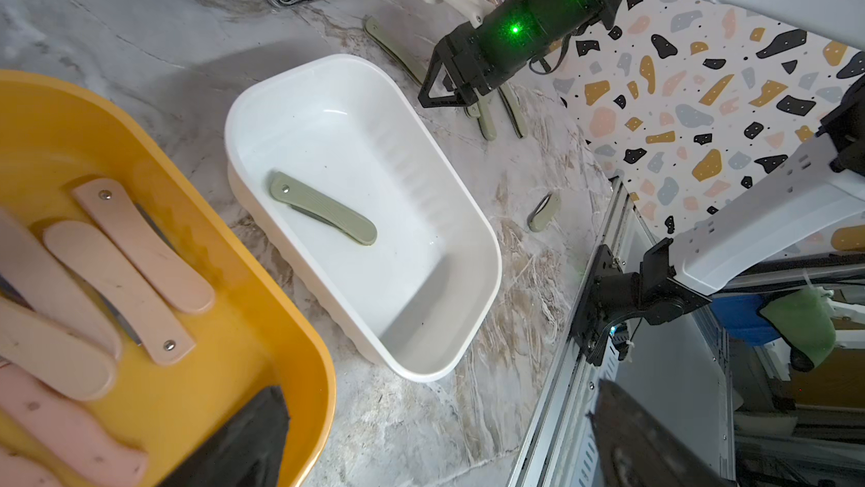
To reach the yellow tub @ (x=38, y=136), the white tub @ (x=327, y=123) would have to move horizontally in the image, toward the left.
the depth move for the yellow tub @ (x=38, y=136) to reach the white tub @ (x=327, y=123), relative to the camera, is farther
